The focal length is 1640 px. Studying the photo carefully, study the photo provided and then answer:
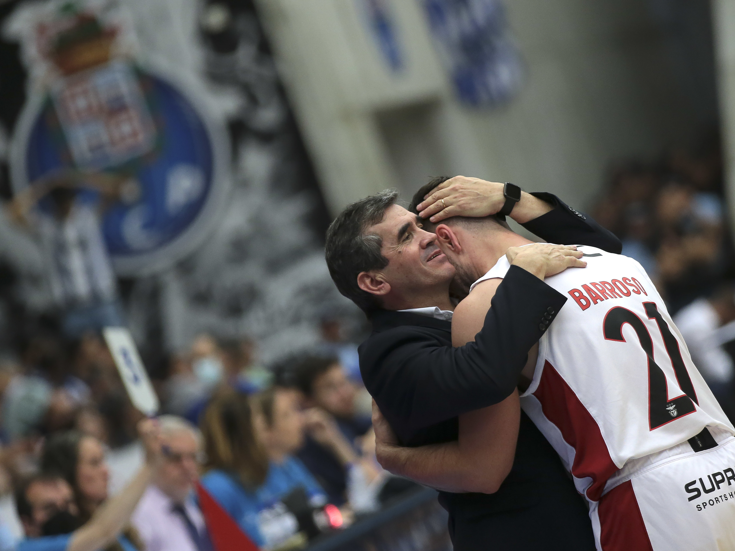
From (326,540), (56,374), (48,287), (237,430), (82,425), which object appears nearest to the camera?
(326,540)

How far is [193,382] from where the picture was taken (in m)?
16.1

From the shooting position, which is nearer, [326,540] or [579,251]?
[579,251]

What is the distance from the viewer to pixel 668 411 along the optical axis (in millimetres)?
4680

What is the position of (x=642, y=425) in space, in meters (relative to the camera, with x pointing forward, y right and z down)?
(4.62, 0.77, 0.42)

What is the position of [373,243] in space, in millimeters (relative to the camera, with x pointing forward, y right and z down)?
(5129, 20, -100)

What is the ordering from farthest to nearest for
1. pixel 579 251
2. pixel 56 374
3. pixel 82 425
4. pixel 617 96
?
1. pixel 617 96
2. pixel 56 374
3. pixel 82 425
4. pixel 579 251

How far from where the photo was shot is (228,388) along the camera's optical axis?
10578 millimetres

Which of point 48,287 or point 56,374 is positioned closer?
point 56,374

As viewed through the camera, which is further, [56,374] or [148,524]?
[56,374]

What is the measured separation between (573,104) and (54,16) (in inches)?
579

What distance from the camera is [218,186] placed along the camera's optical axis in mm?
22249

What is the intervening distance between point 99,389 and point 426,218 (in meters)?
10.9

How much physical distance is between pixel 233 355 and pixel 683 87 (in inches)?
1006

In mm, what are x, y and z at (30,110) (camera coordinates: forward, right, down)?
(21122, -4336, -2128)

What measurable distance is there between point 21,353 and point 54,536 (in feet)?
43.3

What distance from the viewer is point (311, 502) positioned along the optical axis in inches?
359

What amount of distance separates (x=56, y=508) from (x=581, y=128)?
27144 millimetres

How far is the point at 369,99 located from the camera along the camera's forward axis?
2420 cm

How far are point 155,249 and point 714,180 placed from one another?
35.6 ft

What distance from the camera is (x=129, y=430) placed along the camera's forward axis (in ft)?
46.0

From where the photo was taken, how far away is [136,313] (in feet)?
70.8

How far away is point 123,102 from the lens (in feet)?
70.8
